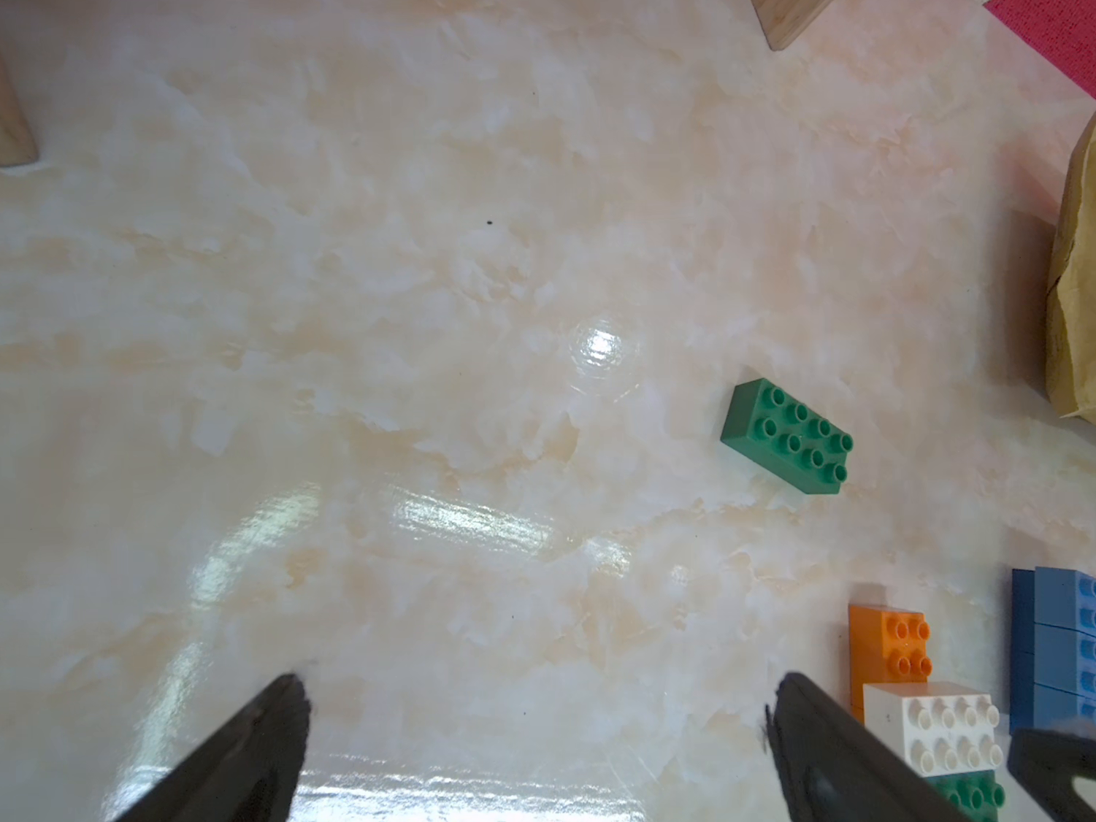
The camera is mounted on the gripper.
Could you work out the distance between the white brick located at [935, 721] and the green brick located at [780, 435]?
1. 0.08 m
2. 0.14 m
2.

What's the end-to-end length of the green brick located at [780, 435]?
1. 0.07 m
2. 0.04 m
1.

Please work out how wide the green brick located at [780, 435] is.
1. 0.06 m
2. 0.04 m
2.

